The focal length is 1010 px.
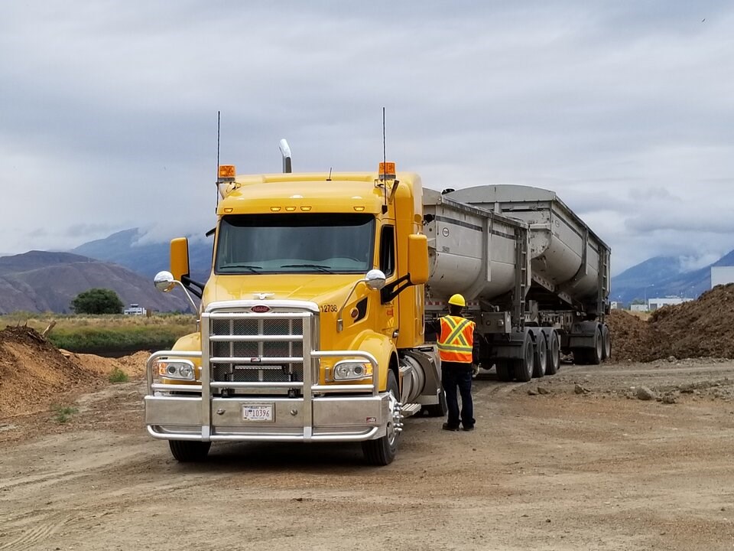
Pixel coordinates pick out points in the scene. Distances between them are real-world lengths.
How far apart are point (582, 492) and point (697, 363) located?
58.4 feet

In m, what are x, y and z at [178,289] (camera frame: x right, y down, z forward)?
(-2.22, 0.17, 11.92)

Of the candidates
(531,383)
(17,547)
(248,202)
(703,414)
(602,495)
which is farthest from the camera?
(531,383)

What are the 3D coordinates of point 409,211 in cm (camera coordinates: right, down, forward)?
(51, -76, 1209)

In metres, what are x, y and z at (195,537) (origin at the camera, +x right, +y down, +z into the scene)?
(-1.24, 1.89, 7.32)

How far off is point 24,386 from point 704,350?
17.7 m

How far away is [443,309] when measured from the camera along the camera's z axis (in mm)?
17578

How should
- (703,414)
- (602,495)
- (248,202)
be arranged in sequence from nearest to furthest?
1. (602,495)
2. (248,202)
3. (703,414)

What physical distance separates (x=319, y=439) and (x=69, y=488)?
242 centimetres

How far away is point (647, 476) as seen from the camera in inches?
380

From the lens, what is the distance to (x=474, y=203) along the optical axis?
21688 mm

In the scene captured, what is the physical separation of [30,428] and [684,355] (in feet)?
61.1

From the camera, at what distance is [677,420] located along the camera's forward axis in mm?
14102

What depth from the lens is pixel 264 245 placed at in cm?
1119

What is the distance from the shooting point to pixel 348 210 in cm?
1121

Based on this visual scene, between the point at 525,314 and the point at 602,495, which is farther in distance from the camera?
the point at 525,314

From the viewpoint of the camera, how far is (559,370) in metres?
26.0

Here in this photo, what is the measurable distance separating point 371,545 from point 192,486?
118 inches

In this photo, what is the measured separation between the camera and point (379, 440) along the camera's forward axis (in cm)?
1040

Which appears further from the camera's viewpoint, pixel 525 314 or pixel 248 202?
pixel 525 314

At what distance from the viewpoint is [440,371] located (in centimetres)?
1363

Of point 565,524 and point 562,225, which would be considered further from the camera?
point 562,225

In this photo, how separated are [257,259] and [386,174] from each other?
1.94m
